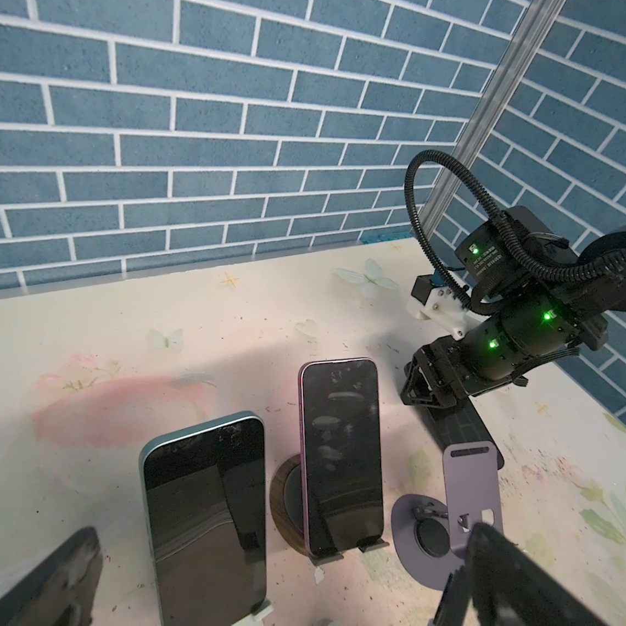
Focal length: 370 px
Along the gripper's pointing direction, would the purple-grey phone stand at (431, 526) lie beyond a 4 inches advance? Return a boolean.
true

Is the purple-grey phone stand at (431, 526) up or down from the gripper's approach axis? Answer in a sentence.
For pointing at the purple-grey phone stand at (431, 526), the required vertical shift in the tool frame is down.

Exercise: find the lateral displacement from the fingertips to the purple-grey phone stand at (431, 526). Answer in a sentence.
Taken left-right from the claw, the purple-grey phone stand at (431, 526) is located 5.8 inches right.

